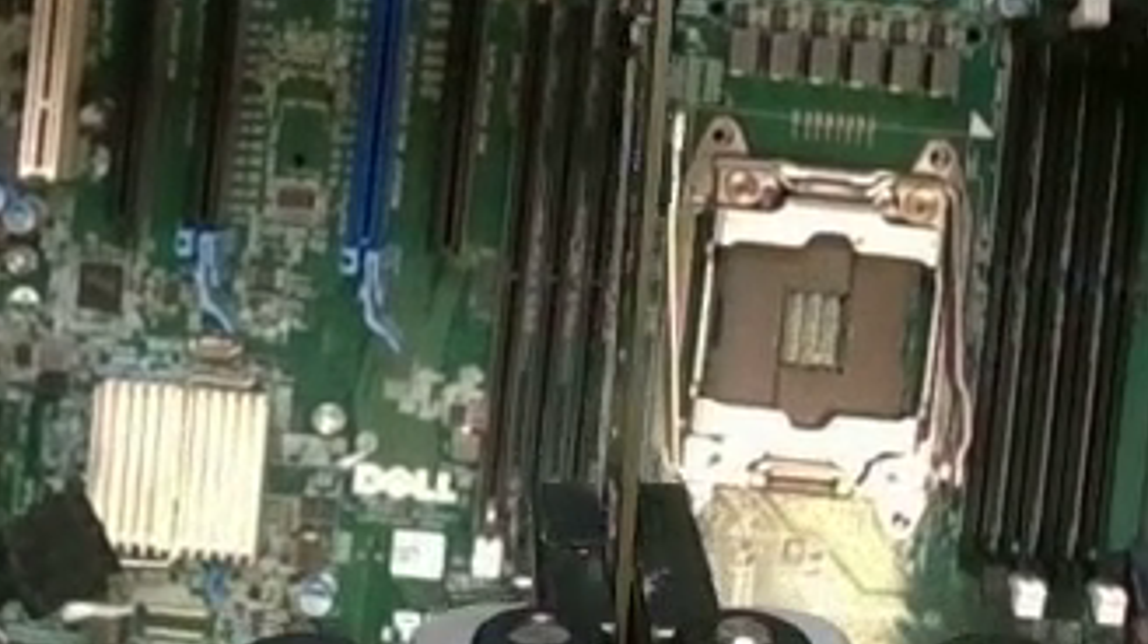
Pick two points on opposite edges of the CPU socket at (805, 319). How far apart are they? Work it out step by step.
Physical span ≈ 8.1 cm
Edge pixels: (792, 486), (817, 169)
Span in pixels = sqrt((817 - 792)^2 + (486 - 169)^2) = 318 px
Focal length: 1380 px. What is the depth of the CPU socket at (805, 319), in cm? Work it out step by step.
Distance from the camera = focal length * physical span / span in pixels = 1380 * 8.1 / 318 = 35.2 cm
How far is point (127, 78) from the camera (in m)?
0.345
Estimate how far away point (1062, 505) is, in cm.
35.1
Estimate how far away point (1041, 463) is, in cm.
35.1
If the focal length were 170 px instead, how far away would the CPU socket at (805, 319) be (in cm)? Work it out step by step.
Distance from the camera = focal length * physical span / span in pixels = 170 * 8.1 / 318 = 4.3 cm
